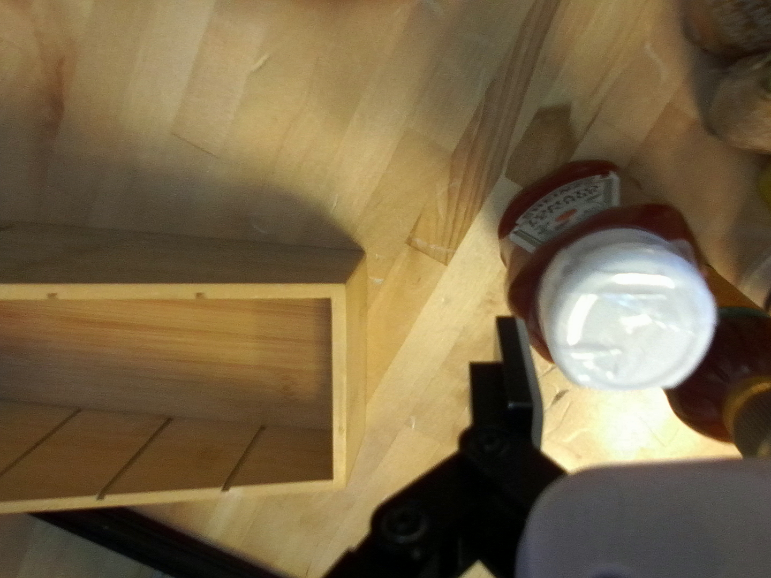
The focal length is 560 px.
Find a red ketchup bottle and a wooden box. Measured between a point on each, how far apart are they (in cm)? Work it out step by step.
Red ketchup bottle: at (610, 297), depth ≈ 17.2 cm
Wooden box: at (153, 366), depth ≈ 35.3 cm
Difference in the image plane ≈ 23.9 cm
Depth difference = 35.3 - 17.2 = 18.1 cm
Distance = √(difference in the image plane² + depth difference²) = √(23.9² + 18.1²) = 30.0 cm
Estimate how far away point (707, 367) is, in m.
0.219
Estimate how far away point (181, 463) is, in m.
0.325
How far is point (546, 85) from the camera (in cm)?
29.0
